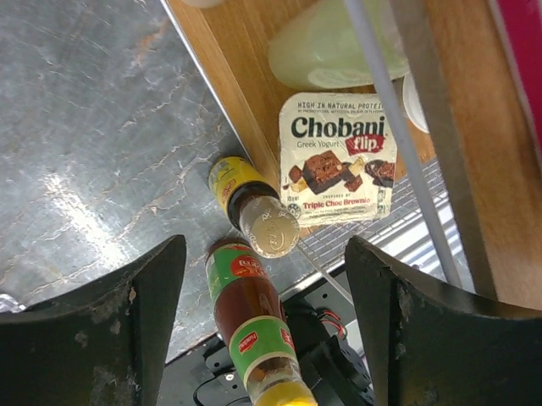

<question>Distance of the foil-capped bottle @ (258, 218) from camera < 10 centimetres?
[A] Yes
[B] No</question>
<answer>B</answer>
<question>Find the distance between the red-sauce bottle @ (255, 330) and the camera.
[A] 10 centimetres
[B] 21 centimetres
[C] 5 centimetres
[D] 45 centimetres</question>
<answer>B</answer>
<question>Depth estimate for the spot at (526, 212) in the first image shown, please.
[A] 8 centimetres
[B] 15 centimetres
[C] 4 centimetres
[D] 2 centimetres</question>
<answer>A</answer>
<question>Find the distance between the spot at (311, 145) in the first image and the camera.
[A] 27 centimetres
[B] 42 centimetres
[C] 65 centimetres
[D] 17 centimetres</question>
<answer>A</answer>
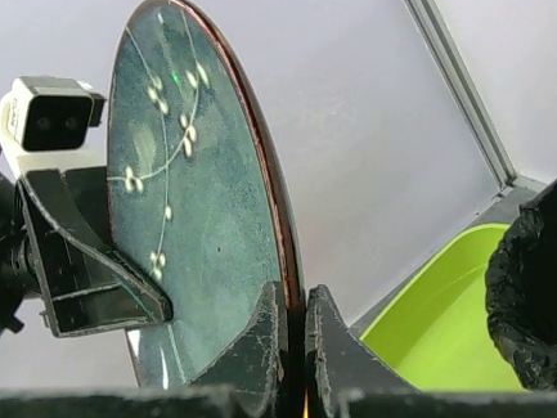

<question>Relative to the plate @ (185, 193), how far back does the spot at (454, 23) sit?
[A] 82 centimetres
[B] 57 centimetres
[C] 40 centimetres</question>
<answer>B</answer>
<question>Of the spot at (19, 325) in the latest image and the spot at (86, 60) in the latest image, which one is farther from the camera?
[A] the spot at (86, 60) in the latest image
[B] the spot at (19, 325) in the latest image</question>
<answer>A</answer>
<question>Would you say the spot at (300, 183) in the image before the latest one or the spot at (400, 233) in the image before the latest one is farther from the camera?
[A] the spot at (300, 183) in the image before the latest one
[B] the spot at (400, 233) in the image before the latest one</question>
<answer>B</answer>
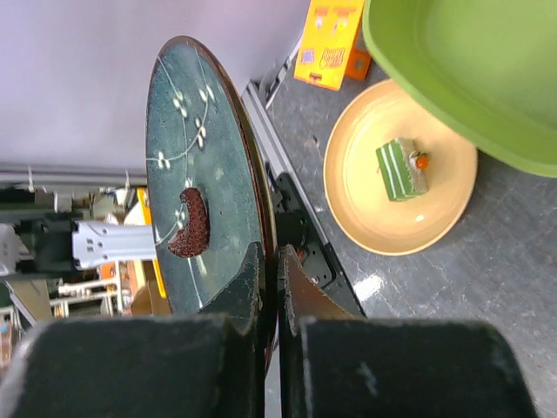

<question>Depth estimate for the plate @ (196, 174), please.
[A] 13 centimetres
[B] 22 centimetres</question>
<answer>B</answer>
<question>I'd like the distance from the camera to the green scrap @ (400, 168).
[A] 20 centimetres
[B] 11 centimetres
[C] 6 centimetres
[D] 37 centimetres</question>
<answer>D</answer>
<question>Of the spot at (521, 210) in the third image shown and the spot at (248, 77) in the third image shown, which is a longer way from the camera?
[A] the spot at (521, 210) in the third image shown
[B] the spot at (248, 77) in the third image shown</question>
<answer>B</answer>
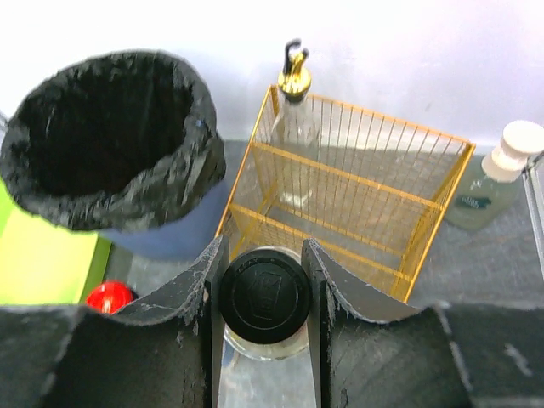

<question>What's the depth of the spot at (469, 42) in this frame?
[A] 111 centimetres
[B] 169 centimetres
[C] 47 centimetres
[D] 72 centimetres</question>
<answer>C</answer>
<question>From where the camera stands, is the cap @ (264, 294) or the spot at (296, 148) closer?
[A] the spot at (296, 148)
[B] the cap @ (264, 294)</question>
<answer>B</answer>
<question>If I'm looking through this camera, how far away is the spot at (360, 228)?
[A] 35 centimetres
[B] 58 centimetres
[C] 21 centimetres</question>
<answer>B</answer>
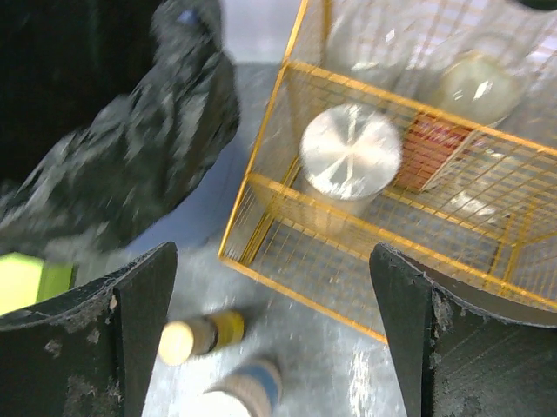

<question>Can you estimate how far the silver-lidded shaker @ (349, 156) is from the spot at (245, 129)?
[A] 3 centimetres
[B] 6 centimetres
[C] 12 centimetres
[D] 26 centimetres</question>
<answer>D</answer>
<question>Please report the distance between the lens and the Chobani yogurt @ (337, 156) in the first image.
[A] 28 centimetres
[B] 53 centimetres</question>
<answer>A</answer>
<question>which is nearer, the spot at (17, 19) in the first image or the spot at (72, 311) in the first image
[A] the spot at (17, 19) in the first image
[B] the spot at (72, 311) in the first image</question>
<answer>B</answer>
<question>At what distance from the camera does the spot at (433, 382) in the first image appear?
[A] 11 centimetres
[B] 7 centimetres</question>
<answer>B</answer>
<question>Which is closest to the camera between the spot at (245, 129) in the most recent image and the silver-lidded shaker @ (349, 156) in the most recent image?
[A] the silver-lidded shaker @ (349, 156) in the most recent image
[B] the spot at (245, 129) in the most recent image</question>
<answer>A</answer>
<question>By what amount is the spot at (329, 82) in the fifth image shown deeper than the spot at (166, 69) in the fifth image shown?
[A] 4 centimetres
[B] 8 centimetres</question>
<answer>B</answer>
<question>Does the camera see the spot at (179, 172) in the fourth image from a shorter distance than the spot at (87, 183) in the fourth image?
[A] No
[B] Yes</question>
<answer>B</answer>
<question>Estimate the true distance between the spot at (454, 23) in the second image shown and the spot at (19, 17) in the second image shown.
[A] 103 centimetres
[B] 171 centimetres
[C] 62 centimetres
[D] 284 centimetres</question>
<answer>C</answer>
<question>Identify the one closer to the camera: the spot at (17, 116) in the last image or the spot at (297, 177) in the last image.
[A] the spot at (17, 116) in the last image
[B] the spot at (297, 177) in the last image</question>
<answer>A</answer>
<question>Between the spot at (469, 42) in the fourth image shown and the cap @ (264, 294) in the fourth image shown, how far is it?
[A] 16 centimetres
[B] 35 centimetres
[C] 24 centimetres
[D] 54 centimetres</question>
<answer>D</answer>
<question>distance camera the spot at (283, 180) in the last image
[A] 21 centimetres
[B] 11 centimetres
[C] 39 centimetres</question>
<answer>C</answer>
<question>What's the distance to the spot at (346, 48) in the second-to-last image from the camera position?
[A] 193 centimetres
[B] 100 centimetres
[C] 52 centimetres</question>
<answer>C</answer>
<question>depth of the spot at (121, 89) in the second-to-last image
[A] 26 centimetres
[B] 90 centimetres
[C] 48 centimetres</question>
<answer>C</answer>
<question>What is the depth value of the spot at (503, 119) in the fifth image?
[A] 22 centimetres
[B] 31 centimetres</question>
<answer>A</answer>
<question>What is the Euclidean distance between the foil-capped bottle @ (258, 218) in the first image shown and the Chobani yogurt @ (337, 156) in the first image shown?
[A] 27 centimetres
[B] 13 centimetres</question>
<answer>B</answer>
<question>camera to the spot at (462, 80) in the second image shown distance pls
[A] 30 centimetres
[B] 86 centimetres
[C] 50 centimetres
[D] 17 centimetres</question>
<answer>B</answer>
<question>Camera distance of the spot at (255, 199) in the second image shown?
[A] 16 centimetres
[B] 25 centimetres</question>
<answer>A</answer>
